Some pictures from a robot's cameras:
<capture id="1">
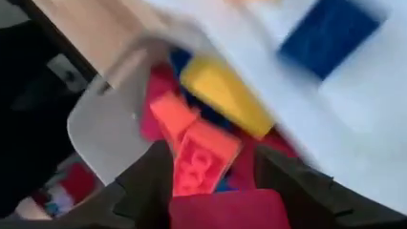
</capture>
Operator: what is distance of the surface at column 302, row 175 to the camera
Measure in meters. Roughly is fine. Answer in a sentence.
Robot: The distance between the lens and the surface at column 302, row 175 is 0.08 m.
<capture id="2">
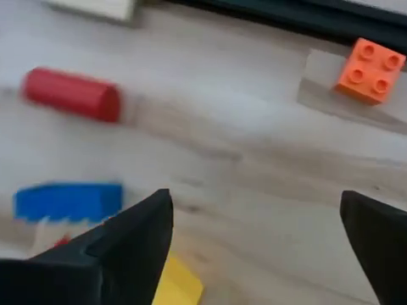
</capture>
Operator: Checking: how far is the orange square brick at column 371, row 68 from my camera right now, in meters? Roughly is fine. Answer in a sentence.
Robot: The image puts the orange square brick at column 371, row 68 at a depth of 0.16 m.
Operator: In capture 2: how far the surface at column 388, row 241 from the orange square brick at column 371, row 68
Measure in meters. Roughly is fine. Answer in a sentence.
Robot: A string stretched from the surface at column 388, row 241 to the orange square brick at column 371, row 68 would measure 0.13 m.
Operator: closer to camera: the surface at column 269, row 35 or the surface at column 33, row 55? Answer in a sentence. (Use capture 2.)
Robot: Looking at the surface at column 269, row 35 and the surface at column 33, row 55, the camera sits closer to the surface at column 269, row 35.
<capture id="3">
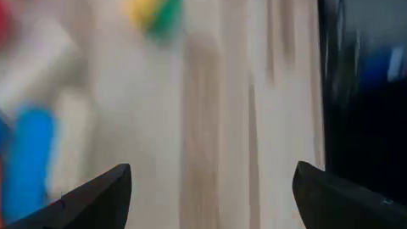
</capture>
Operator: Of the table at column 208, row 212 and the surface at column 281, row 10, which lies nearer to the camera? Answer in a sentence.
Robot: Weighing the table at column 208, row 212 against the surface at column 281, row 10 for camera distance, the nearer is the table at column 208, row 212.
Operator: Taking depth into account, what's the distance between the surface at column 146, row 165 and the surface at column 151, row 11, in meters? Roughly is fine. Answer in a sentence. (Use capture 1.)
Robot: In the real scene, the surface at column 146, row 165 and the surface at column 151, row 11 are separated by 0.19 m, point to point.
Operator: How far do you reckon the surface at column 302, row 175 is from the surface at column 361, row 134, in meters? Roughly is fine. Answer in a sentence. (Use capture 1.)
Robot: In the real scene, the surface at column 302, row 175 and the surface at column 361, row 134 are separated by 0.14 m, point to point.
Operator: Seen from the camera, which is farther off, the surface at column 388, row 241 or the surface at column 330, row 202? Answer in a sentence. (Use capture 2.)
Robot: Of the surface at column 388, row 241 and the surface at column 330, row 202, the one with the larger depth is the surface at column 330, row 202.
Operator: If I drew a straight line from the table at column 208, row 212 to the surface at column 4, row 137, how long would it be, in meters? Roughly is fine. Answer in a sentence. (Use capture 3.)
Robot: The distance from the table at column 208, row 212 to the surface at column 4, row 137 is 0.19 m.
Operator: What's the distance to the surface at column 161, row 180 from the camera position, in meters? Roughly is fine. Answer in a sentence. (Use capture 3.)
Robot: The z-distance from the camera to the surface at column 161, row 180 is 0.26 m.
